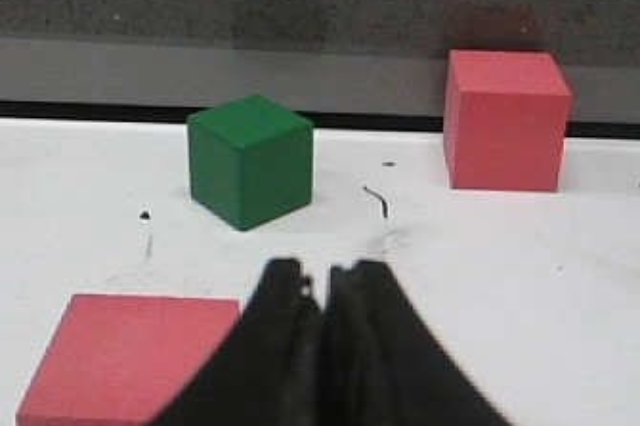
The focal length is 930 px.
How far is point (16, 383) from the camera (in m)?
0.373
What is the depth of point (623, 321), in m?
0.422
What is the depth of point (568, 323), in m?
0.419
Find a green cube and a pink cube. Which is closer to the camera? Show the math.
Green cube: at (251, 159), depth ≈ 46.4 cm
Pink cube: at (117, 388), depth ≈ 28.7 cm
Comparison: 28.7 < 46.4
Answer: pink cube
